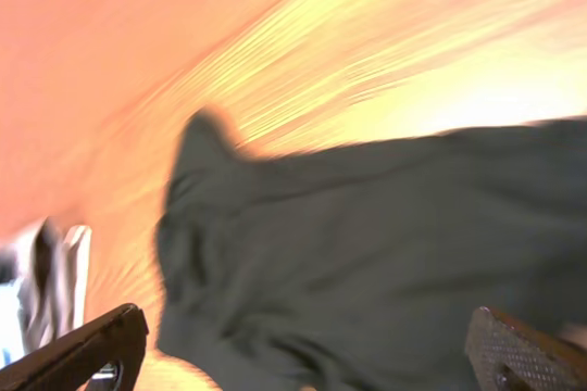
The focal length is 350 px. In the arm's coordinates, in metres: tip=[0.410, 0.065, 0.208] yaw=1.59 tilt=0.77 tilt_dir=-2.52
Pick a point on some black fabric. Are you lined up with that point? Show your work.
Black fabric: at (337, 250)
Where the gripper would land if lowered vertically: (438, 281)
Gap right in the image ≈ -0.091 m
Gap up in the image ≈ 0.026 m
Image right, in the arm's axes = (cos(yaw), sin(yaw)) = (cos(1.59), sin(1.59)) = (-0.019, 1.000)
Image up, in the arm's axes = (-sin(yaw), cos(yaw)) = (-1.000, -0.019)
Move = gap right × image right + gap up × image up = -0.091 × (-0.019, 1.000) + 0.026 × (-1.000, -0.019) = (-0.024, -0.091) m
New position = tip + move = (0.410, 0.065) + (-0.024, -0.091) = (0.386, -0.026) m
Distance to move = √((-0.024)² + (-0.091)²) = 0.094 m
Lined up (within 0.02 m)? 0.094 ≥ 0.02, so no
